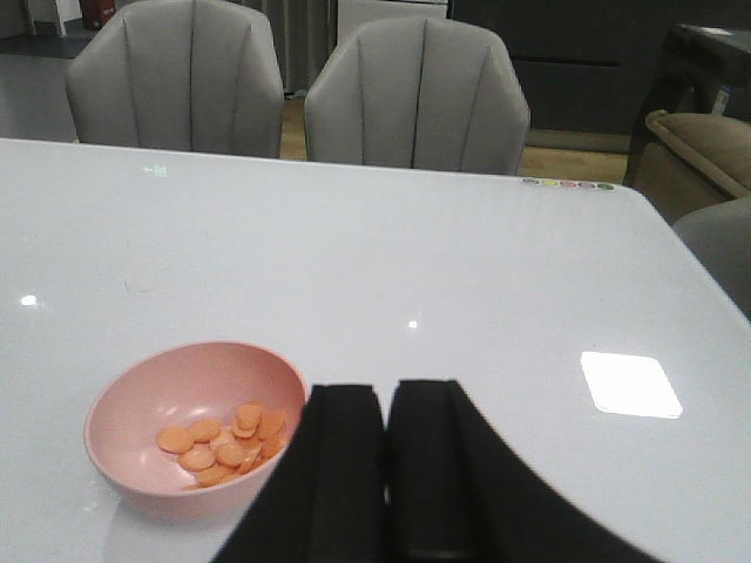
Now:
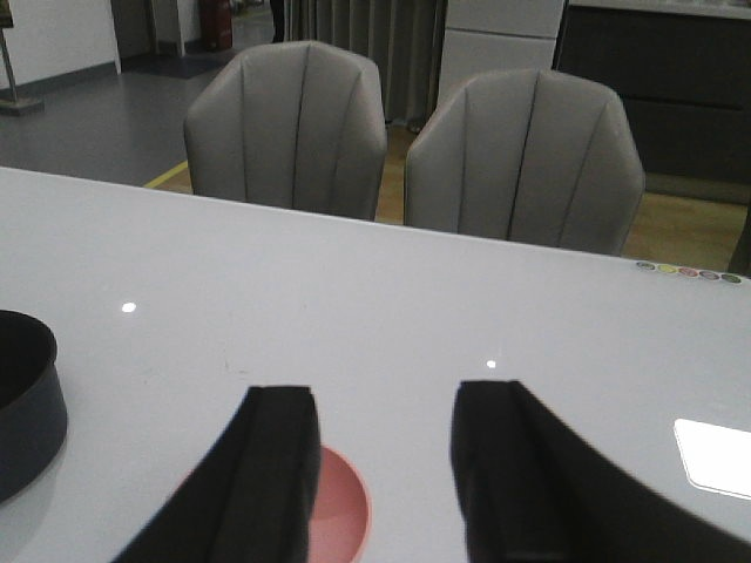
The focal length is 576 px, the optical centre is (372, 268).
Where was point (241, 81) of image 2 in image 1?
[124, 36]
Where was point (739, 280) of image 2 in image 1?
[612, 187]
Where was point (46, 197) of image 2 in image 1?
out of view
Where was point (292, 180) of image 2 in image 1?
[190, 137]
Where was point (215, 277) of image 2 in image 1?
[108, 213]
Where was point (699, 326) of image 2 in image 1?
[579, 223]
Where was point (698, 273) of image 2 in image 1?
[577, 184]
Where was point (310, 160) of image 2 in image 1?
[206, 115]
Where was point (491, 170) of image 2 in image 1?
[389, 115]
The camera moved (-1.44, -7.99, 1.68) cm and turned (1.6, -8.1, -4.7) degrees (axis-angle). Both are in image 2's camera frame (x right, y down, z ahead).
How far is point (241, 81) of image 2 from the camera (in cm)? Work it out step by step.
Match in image 1: (124, 36)
Lens distortion: small
Corrected for the turn = (124, 36) rotated by (-1.6, 8.1, 4.7) degrees = (235, 49)
Parallax in y = 49 - 81 = -32 px
Pixels from centre = 49 - 268 = -219 px
Depth = (focal length · move down - pixels from centre · move ahead) / parallax = (576 · (-7.99) - (-219) · 1.68) / (-32) = (-4602.24 - (-367.92)) / (-32) = -4234.32 / (-32) = 132.3 cm
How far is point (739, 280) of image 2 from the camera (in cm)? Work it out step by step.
Match in image 1: (612, 187)
Lens distortion: small
Corrected for the turn = (612, 187) rotated by (-1.6, 8.1, 4.7) degrees = (719, 223)
Parallax in y = 223 - 280 = -57 px
Pixels from centre = 223 - 268 = -45 px
Depth = (focal length · move down - pixels from centre · move ahead) / parallax = (576 · (-7.99) - (-45) · 1.68) / (-57) = (-4602.24 - (-75.6)) / (-57) = -4526.64 / (-57) = 79.4 cm
